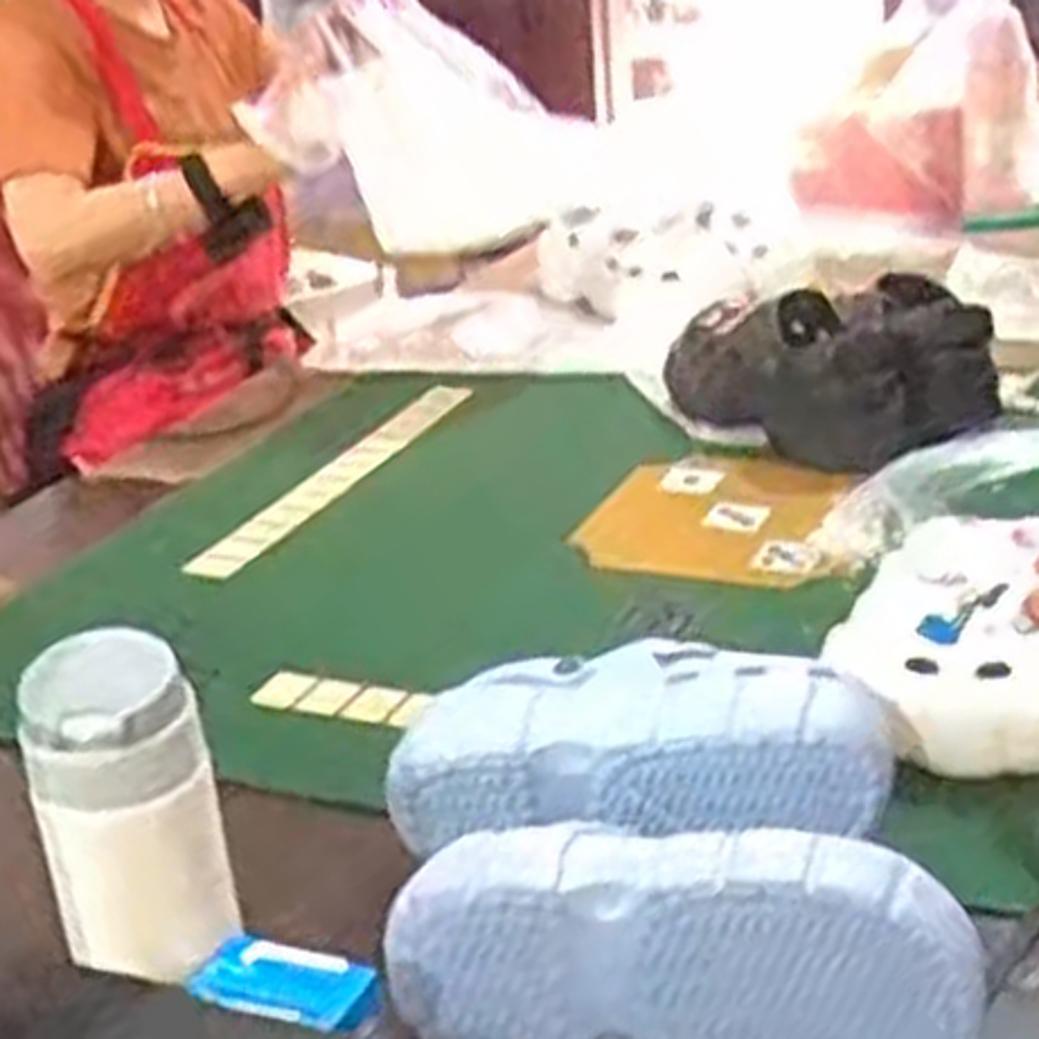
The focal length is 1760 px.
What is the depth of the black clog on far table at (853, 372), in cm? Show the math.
Edge pixels: (668, 398), (993, 343)
True span ≈ 28.5 cm
Span in the image = √((993 - 668)² + (398 - 343)²) = 330 px
Distance from the camera = focal length · true span / span in the image = 1760 · 28.5 / 330 = 152.0 cm
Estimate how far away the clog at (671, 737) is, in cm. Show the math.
Edge pixels: (390, 756), (894, 730)
True span ≈ 25.6 cm
Span in the image = √((894 - 390)² + (756 - 730)²) = 505 px
Distance from the camera = focal length · true span / span in the image = 1760 · 25.6 / 505 = 89.2 cm
